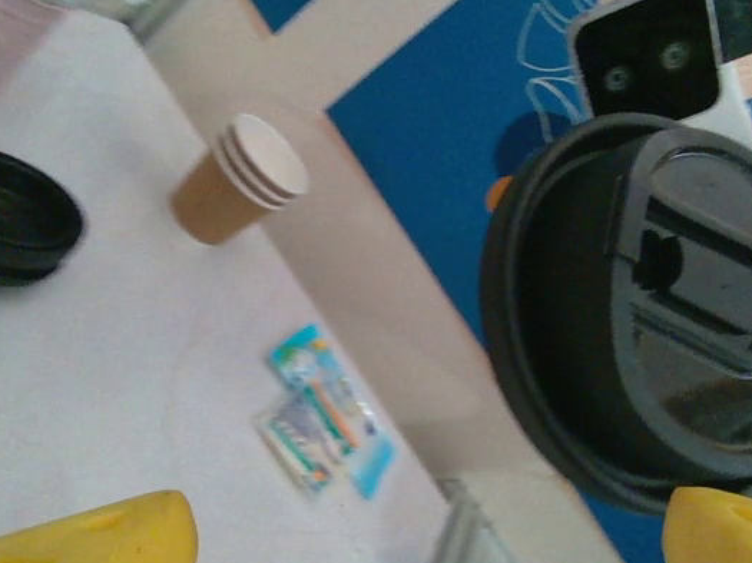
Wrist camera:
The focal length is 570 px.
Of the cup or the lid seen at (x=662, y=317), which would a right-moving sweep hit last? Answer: the lid
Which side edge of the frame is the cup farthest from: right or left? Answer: right
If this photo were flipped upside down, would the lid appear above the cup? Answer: yes
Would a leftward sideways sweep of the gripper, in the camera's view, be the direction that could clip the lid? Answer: no
